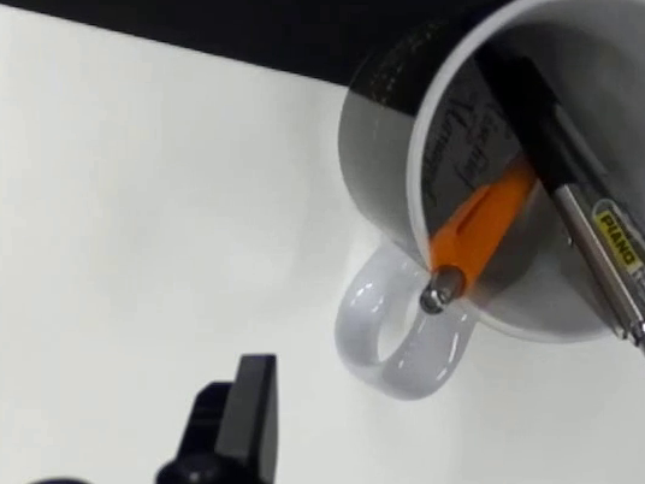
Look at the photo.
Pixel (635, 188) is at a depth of 23.3 cm.
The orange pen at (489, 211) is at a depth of 21.5 cm.
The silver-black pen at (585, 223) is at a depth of 22.0 cm.
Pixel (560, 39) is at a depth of 23.7 cm.
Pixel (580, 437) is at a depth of 32.8 cm.
